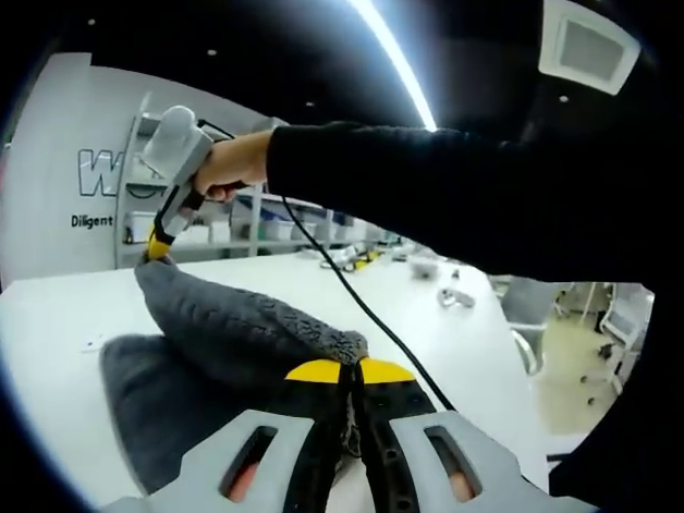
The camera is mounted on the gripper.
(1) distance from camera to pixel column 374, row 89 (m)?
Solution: 2.48 m.
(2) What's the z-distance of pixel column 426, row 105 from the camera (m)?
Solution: 2.24 m.
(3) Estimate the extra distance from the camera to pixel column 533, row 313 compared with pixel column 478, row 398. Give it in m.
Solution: 0.45 m.
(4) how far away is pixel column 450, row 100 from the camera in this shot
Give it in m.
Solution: 2.37 m.
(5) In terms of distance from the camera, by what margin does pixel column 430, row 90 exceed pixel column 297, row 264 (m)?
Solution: 1.11 m.
